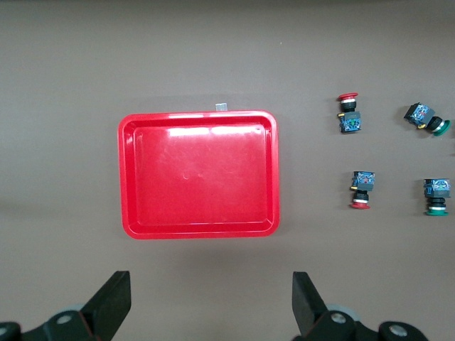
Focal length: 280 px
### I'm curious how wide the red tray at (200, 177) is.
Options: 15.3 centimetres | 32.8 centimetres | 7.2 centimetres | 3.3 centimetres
32.8 centimetres

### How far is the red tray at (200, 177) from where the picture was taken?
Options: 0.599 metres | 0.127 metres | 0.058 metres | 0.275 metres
0.599 metres

